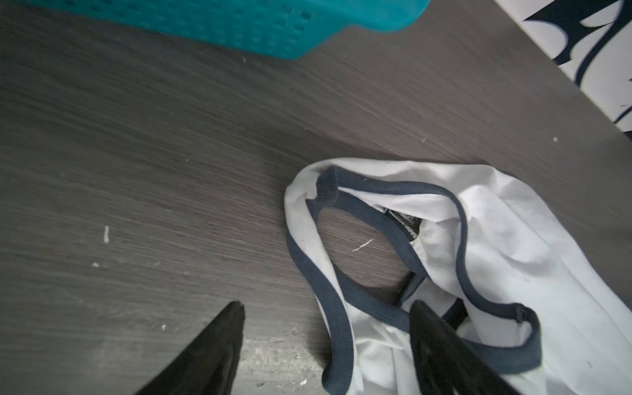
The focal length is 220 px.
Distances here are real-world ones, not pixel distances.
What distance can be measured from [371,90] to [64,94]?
0.224 meters

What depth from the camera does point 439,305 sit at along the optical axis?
219 millimetres

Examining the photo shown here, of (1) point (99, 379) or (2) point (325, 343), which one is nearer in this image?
(1) point (99, 379)

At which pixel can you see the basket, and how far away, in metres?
(239, 24), 0.132 metres

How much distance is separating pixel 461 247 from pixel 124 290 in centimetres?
27.3

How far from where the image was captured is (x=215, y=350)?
2.86 inches

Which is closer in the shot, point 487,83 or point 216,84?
point 216,84

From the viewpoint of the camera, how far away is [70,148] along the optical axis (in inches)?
5.28

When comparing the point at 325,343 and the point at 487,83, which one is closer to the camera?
the point at 325,343

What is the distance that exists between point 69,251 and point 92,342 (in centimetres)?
5.4

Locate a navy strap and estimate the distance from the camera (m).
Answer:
(336, 328), 0.156 m

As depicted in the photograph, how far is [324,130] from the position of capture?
19.7 cm

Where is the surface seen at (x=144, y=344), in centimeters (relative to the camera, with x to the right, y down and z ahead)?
(-11.6, 9.5, 14.5)

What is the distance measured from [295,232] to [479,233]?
0.206 meters

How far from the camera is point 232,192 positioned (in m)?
0.168

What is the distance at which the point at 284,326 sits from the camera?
0.589 feet

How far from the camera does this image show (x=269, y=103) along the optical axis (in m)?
0.179

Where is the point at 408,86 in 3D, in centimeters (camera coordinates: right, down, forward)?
(9.3, -10.4, 23.5)

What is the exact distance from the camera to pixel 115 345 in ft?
0.458
